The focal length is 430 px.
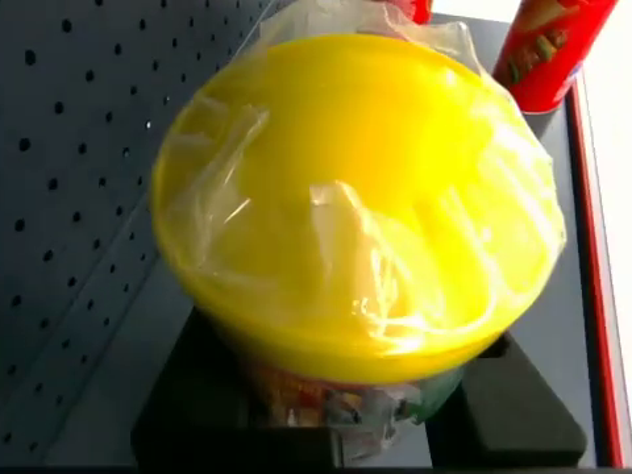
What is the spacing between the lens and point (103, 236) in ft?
0.817

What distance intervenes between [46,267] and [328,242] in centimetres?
20.4

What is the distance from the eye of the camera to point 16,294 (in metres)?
0.195

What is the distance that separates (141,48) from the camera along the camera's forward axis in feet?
0.799

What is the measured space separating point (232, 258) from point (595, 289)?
30.4cm

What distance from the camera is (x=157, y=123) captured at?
275 millimetres

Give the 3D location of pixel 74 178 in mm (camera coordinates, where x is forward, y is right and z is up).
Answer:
(217, -125, 30)

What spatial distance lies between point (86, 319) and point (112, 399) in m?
0.051

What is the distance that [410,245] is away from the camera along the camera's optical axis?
63 millimetres

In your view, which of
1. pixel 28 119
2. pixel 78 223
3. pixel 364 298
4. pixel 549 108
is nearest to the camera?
pixel 364 298

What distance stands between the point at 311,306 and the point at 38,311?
0.682 ft

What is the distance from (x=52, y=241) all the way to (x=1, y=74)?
0.266 feet

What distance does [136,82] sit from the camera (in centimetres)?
24.6

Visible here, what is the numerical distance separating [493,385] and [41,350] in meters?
0.225

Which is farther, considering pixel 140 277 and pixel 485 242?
pixel 140 277

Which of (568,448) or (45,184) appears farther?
(45,184)

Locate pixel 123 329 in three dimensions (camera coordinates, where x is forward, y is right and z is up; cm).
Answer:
(27.6, -12.7, -6.1)

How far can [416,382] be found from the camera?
0.066 meters

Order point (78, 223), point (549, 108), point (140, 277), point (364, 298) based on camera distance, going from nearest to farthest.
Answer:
point (364, 298) → point (78, 223) → point (140, 277) → point (549, 108)

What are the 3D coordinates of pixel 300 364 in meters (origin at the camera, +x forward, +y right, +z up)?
(0.060, -0.002, -0.018)

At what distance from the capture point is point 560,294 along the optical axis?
290mm

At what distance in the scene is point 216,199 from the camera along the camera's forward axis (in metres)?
0.066

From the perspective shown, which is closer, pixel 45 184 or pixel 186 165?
pixel 186 165
